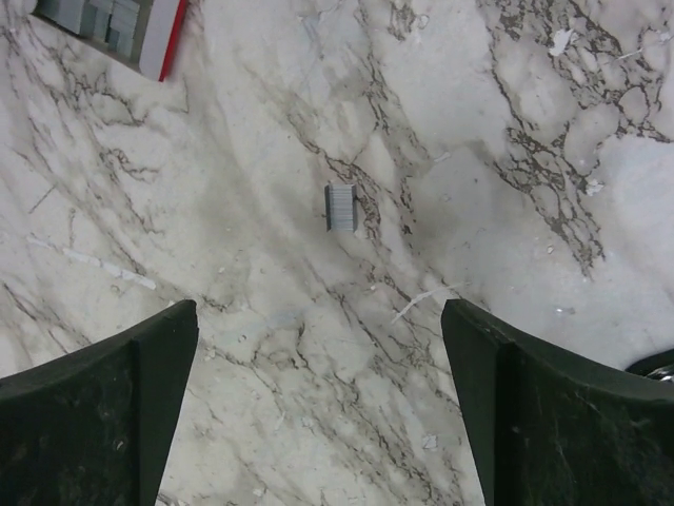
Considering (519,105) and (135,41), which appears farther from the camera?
(135,41)

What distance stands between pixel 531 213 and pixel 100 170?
0.700 ft

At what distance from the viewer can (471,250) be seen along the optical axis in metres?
0.181

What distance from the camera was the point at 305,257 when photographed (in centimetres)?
20.3

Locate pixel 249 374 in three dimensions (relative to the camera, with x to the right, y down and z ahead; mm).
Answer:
(-51, 68, 236)

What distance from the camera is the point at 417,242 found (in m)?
0.186

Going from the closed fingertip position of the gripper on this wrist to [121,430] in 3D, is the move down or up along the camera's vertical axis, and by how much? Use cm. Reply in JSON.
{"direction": "down", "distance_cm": 2.2}

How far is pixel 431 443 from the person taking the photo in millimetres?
219

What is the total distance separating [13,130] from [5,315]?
0.129m

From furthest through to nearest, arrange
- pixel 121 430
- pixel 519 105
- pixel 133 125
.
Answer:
1. pixel 133 125
2. pixel 519 105
3. pixel 121 430

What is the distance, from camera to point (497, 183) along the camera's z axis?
16.9 centimetres

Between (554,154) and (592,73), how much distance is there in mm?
30

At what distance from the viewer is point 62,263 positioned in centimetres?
24.7

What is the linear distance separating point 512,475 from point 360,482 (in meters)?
0.170

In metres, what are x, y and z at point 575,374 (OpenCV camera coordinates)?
(0.045, 0.023, 0.078)

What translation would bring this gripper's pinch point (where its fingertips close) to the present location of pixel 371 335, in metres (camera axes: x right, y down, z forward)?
(0.023, 0.022, 0.058)

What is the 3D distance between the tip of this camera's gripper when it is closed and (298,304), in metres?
0.065

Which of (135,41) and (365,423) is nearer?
(135,41)

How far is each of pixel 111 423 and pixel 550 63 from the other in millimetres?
178

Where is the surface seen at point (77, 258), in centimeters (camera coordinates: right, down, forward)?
(-15.4, 0.2, 24.3)

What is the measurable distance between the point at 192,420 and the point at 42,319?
11.8 cm

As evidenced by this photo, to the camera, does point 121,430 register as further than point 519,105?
No

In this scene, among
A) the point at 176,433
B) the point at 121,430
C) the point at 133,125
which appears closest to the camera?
the point at 121,430

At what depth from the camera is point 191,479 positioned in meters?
0.279

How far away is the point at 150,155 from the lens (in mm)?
208

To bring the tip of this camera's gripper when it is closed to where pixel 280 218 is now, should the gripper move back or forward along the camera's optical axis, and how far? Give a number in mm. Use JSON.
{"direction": "forward", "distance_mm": 51}

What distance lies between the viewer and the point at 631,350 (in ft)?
0.579
